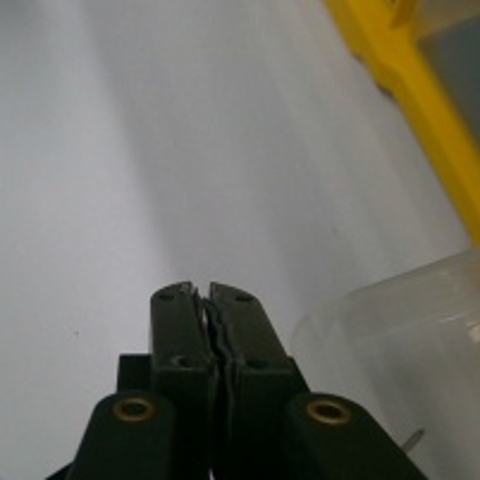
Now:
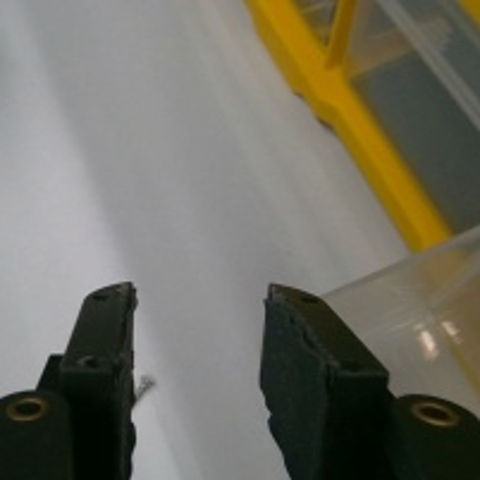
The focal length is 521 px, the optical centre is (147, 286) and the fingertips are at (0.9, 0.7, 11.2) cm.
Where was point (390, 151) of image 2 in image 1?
[457, 124]
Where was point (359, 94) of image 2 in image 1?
[426, 57]
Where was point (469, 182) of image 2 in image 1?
out of view
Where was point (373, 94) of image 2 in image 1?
[444, 58]
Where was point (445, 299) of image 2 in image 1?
out of view
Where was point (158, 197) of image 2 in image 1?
[200, 168]
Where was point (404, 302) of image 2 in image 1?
[458, 294]
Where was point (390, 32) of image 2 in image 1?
out of view
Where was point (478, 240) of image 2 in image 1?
out of view
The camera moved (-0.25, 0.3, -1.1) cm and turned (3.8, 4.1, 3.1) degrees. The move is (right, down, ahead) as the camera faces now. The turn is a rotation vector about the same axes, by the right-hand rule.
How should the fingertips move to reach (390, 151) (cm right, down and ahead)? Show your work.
Same point in image 1: (457, 124)
Lens distortion: small
Corrected for the turn = (457, 124) rotated by (-3.8, -4.1, -3.1) degrees = (396, 152)
Parallax in x = 396 - 390 = 6 px, too small to triangulate
Depth ≈ 23.9 cm
Right of the camera = (x - centre x) * depth / focal length = (390 - 147) * 23.9 / 521 = 11.1 cm
Down from the camera = (y - centre y) * depth / focal length = (151 - 286) * 23.9 / 521 = -6.2 cm
Offset = (right, down, depth) - fingertips = (11.1, -6.2, 23.9) - (0.9, 0.7, 11.2) = (10.2, -6.9, 12.7) cm
If I closed now, would that point be between the fingertips? no
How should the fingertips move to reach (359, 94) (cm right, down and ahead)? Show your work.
Same point in image 1: (426, 57)
Lens distortion: small
Corrected for the turn = (426, 57) rotated by (-3.8, -4.1, -3.1) degrees = (362, 91)
Parallax in x = 362 - 359 = 3 px, too small to triangulate
Depth ≈ 25.0 cm
Right of the camera ≈ 10.3 cm
Down from the camera ≈ -9.3 cm
Offset = (right, down, depth) - fingertips = (10.3, -9.3, 25.0) - (0.9, 0.7, 11.2) = (9.4, -10.0, 13.8) cm
If I closed now, would that point be between the fingertips? no
